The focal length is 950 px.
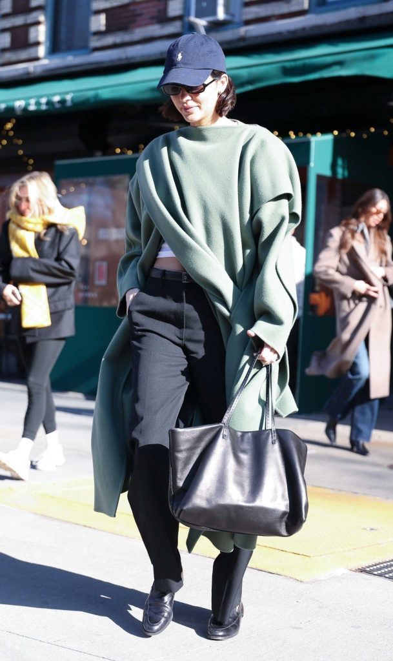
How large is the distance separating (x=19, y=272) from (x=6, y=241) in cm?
30

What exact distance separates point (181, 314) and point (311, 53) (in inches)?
248

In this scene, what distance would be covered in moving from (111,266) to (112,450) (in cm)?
764

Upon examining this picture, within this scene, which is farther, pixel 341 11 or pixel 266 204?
pixel 341 11

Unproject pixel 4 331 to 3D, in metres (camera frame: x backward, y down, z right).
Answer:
(-12.89, 0.01, -2.62)

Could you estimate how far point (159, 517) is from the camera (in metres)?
3.07

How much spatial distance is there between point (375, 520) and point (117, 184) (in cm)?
649

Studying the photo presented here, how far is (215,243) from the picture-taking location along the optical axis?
3090 mm

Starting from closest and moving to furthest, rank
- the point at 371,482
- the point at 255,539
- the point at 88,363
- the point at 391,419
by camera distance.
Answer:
1. the point at 255,539
2. the point at 371,482
3. the point at 391,419
4. the point at 88,363

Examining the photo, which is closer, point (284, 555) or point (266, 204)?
point (266, 204)

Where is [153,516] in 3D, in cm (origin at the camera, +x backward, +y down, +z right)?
(-307, 60, -14)

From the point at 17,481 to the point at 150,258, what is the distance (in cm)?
261

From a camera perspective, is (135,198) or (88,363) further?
(88,363)

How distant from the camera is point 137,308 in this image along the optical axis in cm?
315

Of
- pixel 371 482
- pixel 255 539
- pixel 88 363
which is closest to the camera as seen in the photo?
pixel 255 539

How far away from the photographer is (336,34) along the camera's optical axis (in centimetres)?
966

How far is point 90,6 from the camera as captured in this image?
44.5ft

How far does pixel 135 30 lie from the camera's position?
1248 centimetres

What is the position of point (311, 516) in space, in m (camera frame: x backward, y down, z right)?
(-4.89, 0.96, 0.59)

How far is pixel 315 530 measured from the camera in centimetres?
458

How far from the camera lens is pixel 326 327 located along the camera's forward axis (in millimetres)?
8977

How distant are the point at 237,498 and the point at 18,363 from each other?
990cm

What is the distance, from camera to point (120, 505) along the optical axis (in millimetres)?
5051
